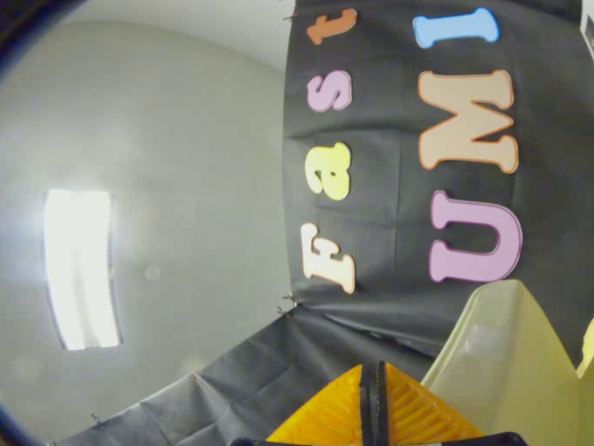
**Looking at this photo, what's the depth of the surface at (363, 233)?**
94.1 centimetres.

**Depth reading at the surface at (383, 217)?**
87.4 centimetres.

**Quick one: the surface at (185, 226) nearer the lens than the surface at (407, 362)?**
No.

